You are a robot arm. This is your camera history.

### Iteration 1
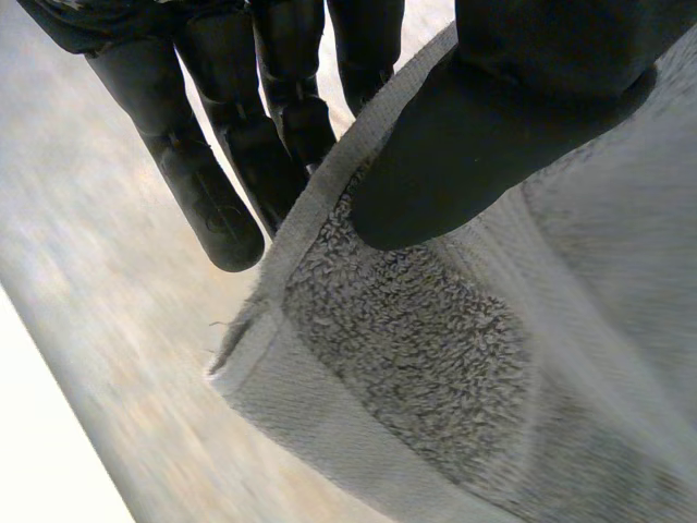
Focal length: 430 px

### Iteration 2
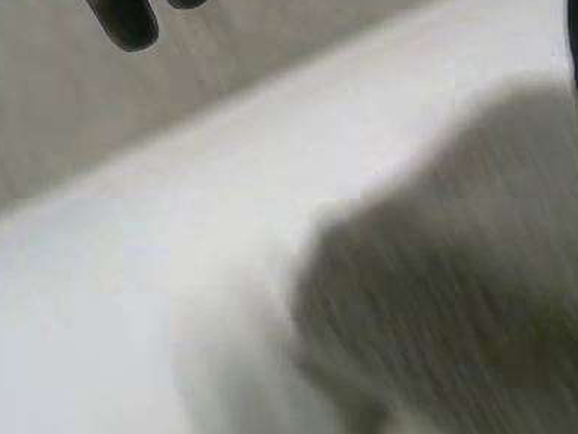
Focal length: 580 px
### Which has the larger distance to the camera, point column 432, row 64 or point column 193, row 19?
point column 193, row 19

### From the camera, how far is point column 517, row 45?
48.4 centimeters

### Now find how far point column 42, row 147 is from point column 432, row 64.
41.4 centimeters

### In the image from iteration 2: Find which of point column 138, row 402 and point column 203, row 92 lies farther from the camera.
point column 203, row 92

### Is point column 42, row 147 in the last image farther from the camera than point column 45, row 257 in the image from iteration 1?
yes

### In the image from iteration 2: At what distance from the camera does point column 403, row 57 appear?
56.9 centimeters

